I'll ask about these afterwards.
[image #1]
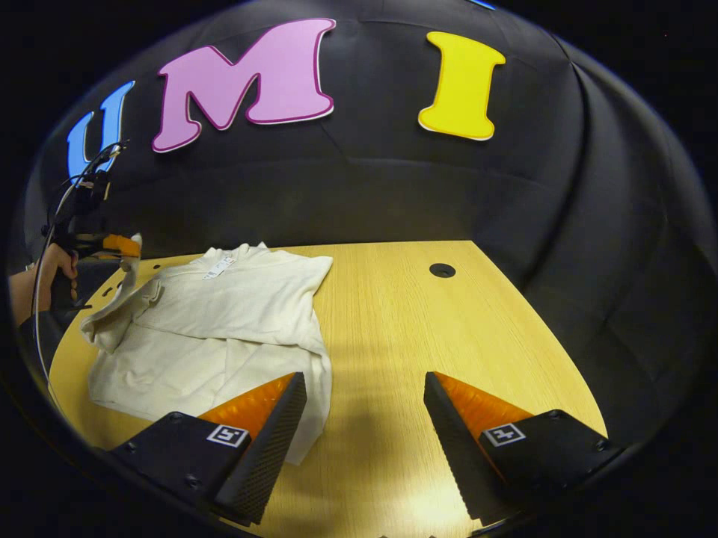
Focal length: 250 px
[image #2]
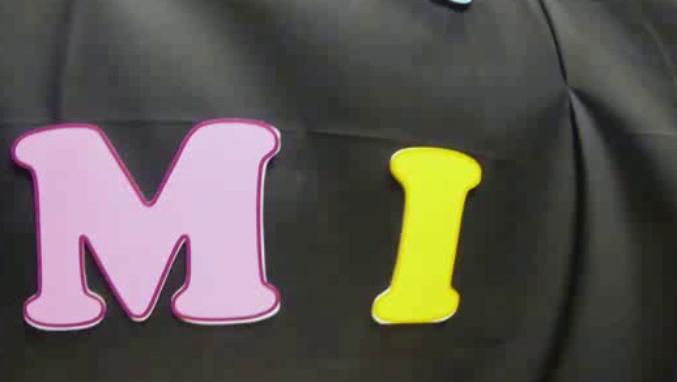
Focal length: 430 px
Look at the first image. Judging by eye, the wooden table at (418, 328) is 360 millimeters from the camera.
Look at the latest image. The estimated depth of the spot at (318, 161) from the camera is 572 millimeters.
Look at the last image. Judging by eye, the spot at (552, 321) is 801 millimeters from the camera.
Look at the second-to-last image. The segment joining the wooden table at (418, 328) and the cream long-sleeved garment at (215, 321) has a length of 344 millimeters.
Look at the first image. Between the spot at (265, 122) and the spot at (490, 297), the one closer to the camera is the spot at (265, 122).
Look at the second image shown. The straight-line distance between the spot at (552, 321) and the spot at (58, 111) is 990 millimeters.
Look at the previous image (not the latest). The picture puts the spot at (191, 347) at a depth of 296 millimeters.
